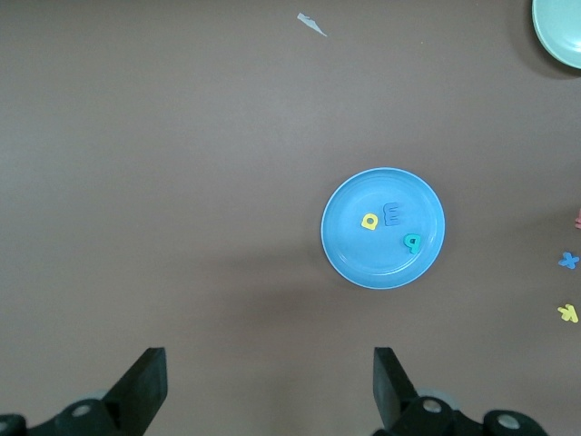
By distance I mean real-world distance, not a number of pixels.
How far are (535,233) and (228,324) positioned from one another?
0.540 metres

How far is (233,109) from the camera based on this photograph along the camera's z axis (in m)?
0.556

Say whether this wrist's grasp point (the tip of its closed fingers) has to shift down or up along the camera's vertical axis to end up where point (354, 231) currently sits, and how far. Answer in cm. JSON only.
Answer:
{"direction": "up", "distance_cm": 4.7}

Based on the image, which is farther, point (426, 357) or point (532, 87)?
point (426, 357)

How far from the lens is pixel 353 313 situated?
603mm

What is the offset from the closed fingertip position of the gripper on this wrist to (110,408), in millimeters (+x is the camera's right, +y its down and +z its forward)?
(-48, -3, -53)

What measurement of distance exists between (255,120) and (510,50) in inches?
16.14

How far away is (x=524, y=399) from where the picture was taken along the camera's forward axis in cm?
62.3

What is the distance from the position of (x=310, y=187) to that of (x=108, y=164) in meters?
0.331

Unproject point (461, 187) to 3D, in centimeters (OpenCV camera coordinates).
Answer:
(27.5, -5.6, 57.2)

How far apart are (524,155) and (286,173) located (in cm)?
38.5

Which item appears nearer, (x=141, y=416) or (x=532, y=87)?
(x=141, y=416)

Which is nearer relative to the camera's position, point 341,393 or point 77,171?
point 77,171

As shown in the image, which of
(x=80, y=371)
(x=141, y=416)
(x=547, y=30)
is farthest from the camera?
(x=80, y=371)

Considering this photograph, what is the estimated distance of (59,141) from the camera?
566 mm

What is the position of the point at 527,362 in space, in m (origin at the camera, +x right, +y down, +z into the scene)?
(0.413, 0.248, 0.613)

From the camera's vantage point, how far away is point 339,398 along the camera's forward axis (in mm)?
625

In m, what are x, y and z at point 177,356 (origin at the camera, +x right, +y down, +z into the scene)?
(-0.204, 0.237, 0.616)

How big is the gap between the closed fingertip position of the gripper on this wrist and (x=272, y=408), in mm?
541

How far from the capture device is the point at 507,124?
0.556 m

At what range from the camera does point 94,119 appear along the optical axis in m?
0.560

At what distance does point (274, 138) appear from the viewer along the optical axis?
0.563m

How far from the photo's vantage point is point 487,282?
59.4cm

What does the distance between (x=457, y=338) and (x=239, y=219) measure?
42.8 cm

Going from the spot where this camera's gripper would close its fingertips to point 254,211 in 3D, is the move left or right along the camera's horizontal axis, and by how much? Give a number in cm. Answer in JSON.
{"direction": "left", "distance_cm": 5.3}

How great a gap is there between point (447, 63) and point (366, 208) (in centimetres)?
25.7

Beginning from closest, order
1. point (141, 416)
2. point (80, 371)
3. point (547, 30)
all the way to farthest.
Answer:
point (141, 416) < point (547, 30) < point (80, 371)
